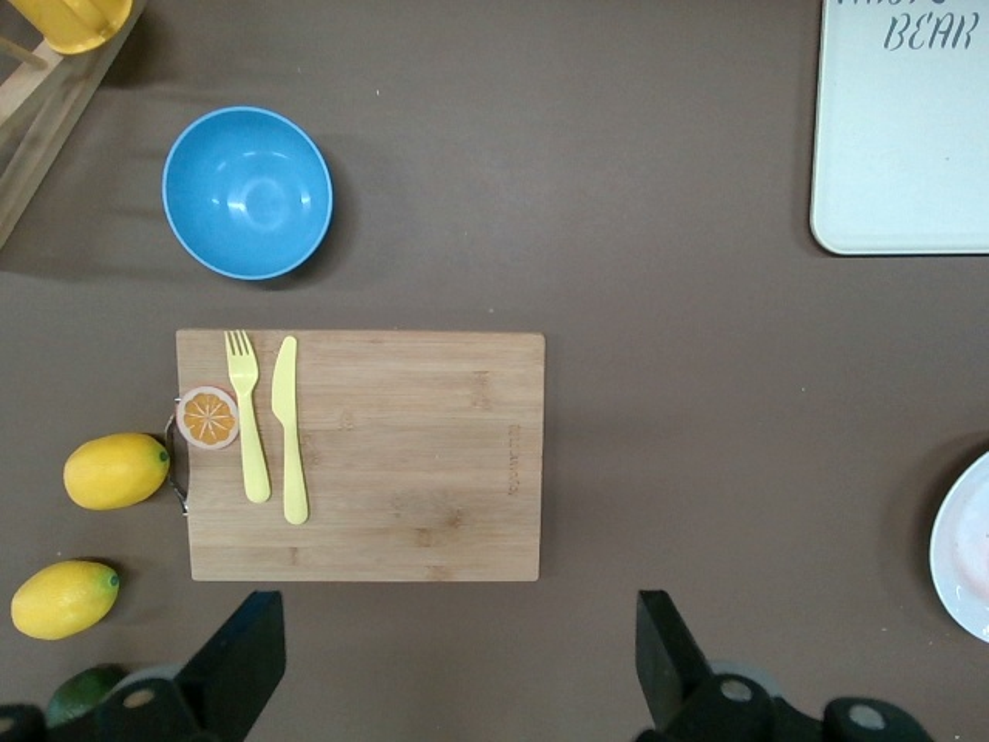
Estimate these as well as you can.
1. How far should the jaws open to grab the orange seen at (207, 418) in inches?
2 inches
